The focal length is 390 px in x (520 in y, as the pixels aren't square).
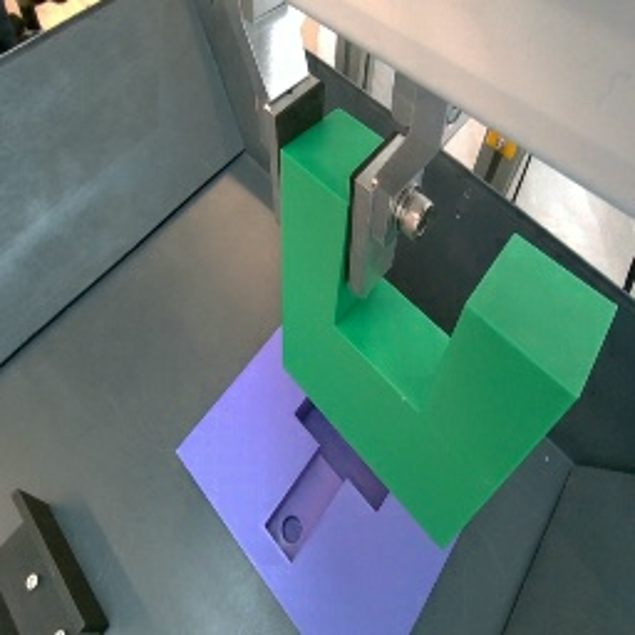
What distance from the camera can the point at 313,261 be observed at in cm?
14.2

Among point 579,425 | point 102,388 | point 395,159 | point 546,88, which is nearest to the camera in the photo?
point 546,88

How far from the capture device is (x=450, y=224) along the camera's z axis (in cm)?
41.9

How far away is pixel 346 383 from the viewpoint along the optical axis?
0.162 m

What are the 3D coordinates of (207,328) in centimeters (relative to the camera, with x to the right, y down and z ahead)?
(-12.8, 1.1, 48.1)

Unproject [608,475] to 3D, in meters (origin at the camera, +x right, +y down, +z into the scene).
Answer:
(0.299, 0.119, 0.385)

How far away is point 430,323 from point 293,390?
253mm

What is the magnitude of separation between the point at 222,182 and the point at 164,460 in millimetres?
312

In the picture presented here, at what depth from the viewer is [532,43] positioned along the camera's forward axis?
0.062m

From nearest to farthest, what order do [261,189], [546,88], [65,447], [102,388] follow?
[546,88] → [65,447] → [102,388] → [261,189]

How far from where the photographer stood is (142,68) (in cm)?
51.9

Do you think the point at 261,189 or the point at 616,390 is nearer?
the point at 616,390

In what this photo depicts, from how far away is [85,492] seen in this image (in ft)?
1.321

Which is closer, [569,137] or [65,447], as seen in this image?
[569,137]

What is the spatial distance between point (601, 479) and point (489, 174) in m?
0.264

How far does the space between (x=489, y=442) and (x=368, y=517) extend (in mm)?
254

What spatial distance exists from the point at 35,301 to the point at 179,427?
219 mm

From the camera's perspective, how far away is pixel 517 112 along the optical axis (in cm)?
6.8

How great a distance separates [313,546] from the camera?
337mm

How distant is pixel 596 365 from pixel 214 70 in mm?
550

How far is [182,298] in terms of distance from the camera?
0.497 meters

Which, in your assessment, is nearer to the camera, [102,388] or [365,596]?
[365,596]

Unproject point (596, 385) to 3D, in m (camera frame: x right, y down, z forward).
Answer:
(0.263, 0.047, 0.352)
